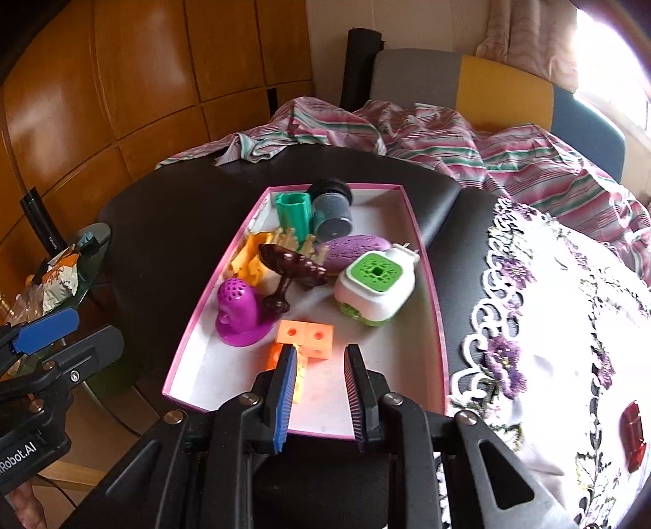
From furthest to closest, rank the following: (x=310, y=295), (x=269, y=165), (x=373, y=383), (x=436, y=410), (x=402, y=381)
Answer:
(x=269, y=165), (x=310, y=295), (x=402, y=381), (x=436, y=410), (x=373, y=383)

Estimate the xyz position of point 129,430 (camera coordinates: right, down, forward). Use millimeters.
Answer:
(-173, 133, 147)

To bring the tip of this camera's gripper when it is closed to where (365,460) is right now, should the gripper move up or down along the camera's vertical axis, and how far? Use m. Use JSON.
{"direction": "down", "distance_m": 0.081}

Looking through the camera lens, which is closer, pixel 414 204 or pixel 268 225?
pixel 268 225

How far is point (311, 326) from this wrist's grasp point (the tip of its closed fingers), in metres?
0.06

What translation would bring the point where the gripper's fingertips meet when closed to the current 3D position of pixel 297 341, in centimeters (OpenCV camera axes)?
(-1.7, 0.4, 4.6)

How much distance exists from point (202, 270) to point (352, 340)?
19.7 centimetres

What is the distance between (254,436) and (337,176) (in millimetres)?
433

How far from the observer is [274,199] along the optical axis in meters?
0.34

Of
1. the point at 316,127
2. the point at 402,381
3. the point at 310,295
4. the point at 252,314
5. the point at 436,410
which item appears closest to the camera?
the point at 436,410

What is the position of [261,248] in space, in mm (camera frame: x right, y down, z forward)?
(-48, -29, 197)

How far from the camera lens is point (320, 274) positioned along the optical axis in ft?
0.65

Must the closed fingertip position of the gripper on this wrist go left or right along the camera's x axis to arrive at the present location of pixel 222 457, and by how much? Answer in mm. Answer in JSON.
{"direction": "left", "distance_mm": 26}

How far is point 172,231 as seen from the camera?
352 mm

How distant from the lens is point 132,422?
0.15m

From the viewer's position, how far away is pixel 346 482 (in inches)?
4.94

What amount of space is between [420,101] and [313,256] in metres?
0.96

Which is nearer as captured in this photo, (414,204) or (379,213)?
(379,213)

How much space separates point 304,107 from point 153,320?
72.5 cm

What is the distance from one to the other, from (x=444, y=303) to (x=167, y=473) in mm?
234

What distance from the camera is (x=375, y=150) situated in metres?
0.52

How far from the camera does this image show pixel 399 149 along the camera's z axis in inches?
22.83

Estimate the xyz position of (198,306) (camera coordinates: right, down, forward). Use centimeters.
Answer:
(-10.3, 1.8, 19.3)

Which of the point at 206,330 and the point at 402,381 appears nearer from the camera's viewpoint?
the point at 402,381

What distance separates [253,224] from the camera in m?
0.29

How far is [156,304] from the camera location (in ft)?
0.81

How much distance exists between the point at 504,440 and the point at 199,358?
255 millimetres
